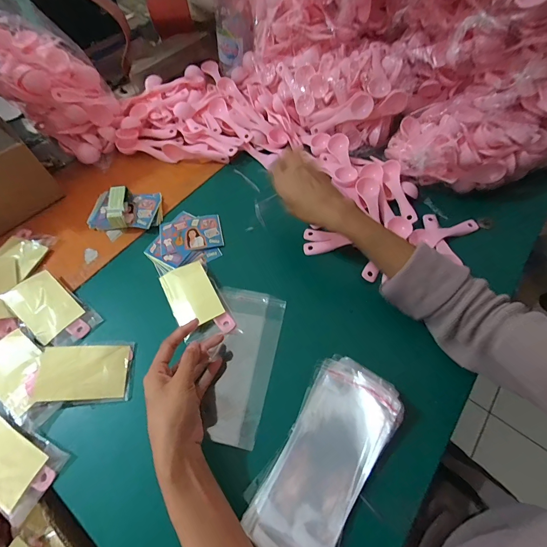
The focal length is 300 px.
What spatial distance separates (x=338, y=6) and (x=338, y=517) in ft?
2.33

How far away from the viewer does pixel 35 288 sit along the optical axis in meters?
0.40

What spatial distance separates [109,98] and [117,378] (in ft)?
1.57

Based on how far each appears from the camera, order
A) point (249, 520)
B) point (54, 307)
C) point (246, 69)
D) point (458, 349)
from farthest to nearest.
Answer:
point (246, 69)
point (54, 307)
point (458, 349)
point (249, 520)

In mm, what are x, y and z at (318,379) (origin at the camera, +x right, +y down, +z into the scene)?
(51, 120, 345)

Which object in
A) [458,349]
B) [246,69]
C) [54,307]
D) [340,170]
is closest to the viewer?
[458,349]

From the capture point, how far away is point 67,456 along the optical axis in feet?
1.06

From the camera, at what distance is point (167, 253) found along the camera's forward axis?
44.2 centimetres

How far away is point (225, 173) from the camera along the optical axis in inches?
20.81

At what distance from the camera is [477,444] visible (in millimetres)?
529

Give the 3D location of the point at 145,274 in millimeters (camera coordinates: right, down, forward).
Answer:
(-182, 2, 432)

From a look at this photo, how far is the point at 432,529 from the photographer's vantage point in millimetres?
356

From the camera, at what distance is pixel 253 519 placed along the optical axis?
287 millimetres

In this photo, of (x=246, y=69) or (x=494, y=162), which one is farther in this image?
(x=246, y=69)

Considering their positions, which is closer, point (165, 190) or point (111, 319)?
point (111, 319)

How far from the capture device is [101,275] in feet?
1.43

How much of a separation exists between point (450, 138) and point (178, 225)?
0.41 m

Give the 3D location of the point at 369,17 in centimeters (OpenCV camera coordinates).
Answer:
(17.1, -45.2, 53.7)

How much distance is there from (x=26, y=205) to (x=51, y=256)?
9.6 centimetres

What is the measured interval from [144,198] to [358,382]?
411mm

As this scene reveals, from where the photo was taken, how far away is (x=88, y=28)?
2.637 ft

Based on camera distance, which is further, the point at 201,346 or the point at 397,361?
the point at 397,361

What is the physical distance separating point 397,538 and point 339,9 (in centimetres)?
73.2
